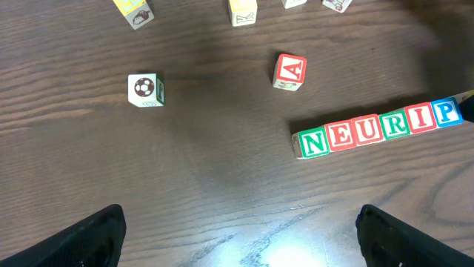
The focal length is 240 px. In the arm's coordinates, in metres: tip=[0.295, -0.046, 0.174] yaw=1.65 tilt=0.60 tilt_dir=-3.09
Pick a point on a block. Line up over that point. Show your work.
Block: pixel (290, 67)
Where the gripper would land: (233, 186)
Offset right in the image ≈ 0.059 m
Offset up in the image ≈ 0.129 m
Image right, in the arm's axes = (cos(yaw), sin(yaw)) = (cos(1.65), sin(1.65)) = (-0.079, 0.997)
Image up, in the arm's axes = (-sin(yaw), cos(yaw)) = (-0.997, -0.079)
Move = offset right · image right + offset up · image up = 0.059 · (-0.079, 0.997) + 0.129 · (-0.997, -0.079) = (-0.133, 0.049) m
Target = tip + move = (0.295, -0.046) + (-0.133, 0.049) = (0.162, 0.003) m
Length of the move = √((-0.133)² + 0.049²) = 0.142 m
Already lined up (within 0.02 m)? 0.142 ≥ 0.02, so no
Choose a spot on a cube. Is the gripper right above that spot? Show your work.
Cube: pixel (247, 19)
Where the gripper would land: (233, 186)
Offset right in the image ≈ 0.014 m
Offset up in the image ≈ 0.196 m
Image right, in the arm's axes = (cos(yaw), sin(yaw)) = (cos(1.65), sin(1.65)) = (-0.079, 0.997)
Image up, in the arm's axes = (-sin(yaw), cos(yaw)) = (-0.997, -0.079)
Move = offset right · image right + offset up · image up = 0.014 · (-0.079, 0.997) + 0.196 · (-0.997, -0.079) = (-0.197, -0.002) m
Target = tip + move = (0.295, -0.046) + (-0.197, -0.002) = (0.098, -0.048) m
Length of the move = √((-0.197)² + (-0.002)²) = 0.197 m
Lined up (within 0.02 m)? 0.197 ≥ 0.02, so no
